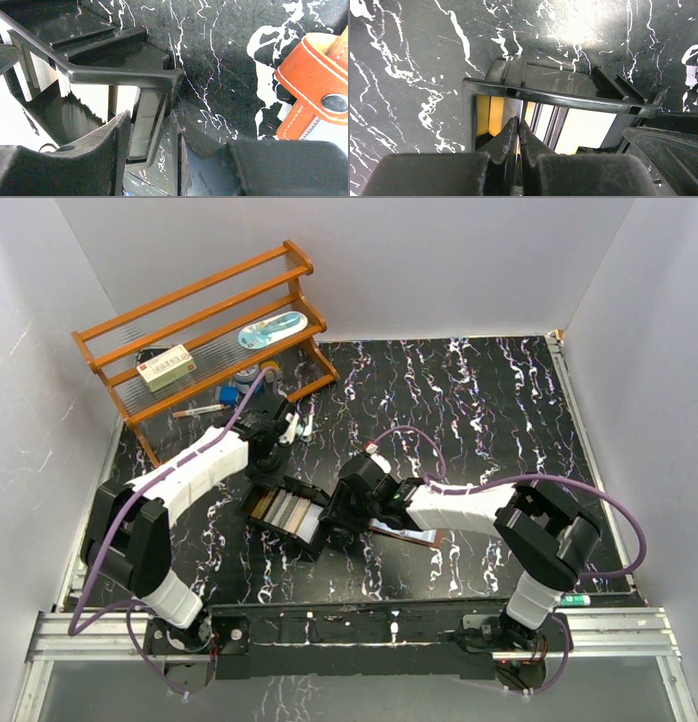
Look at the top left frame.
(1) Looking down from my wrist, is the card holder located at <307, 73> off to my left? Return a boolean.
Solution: False
